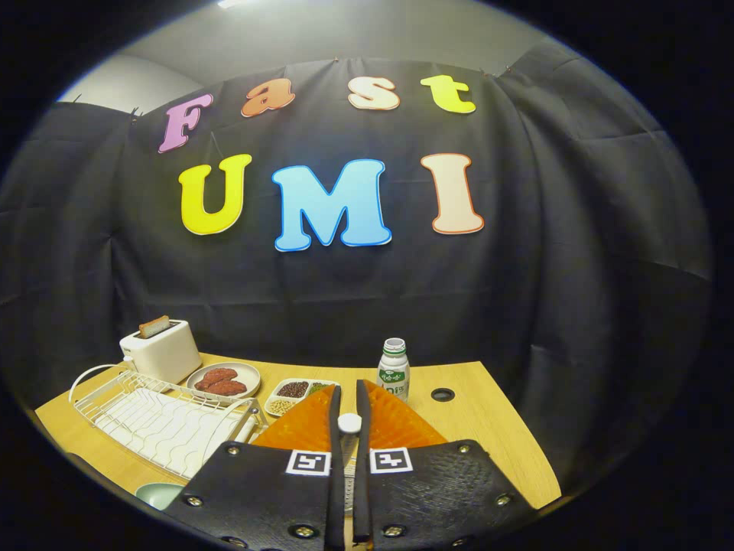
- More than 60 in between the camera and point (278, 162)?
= No
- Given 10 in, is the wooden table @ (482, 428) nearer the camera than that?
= No
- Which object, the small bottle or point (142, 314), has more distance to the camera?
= point (142, 314)
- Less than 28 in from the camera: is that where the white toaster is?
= Yes
